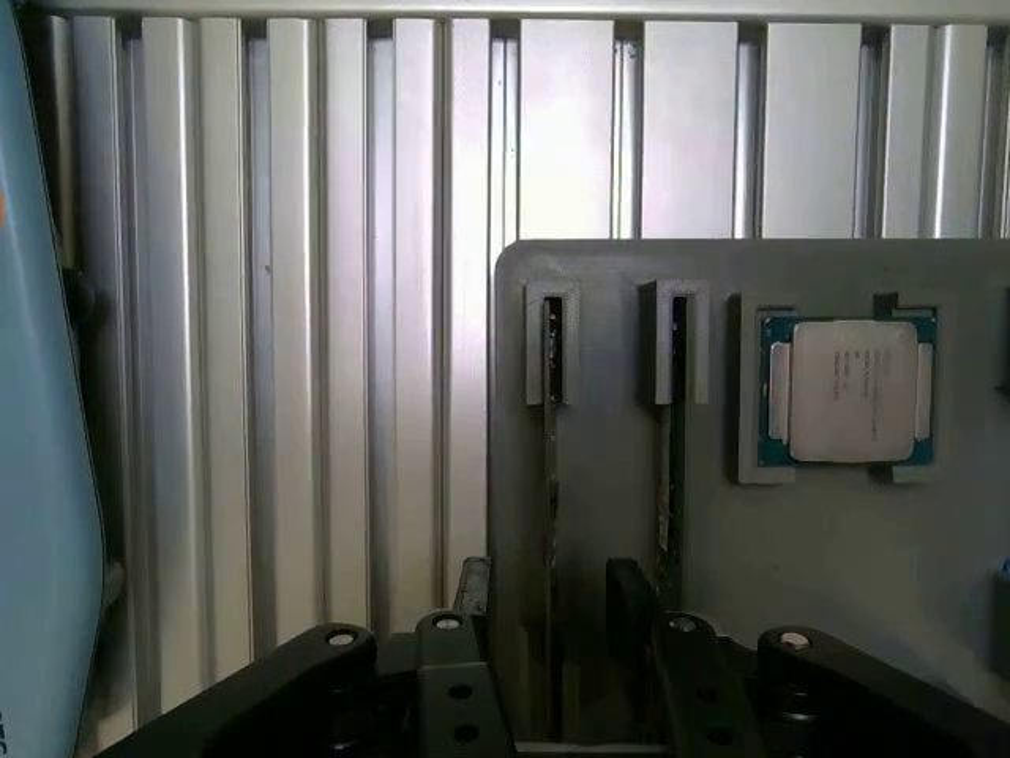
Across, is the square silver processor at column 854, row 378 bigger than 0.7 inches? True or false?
True.

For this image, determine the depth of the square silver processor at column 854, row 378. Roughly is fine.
About 7 inches.

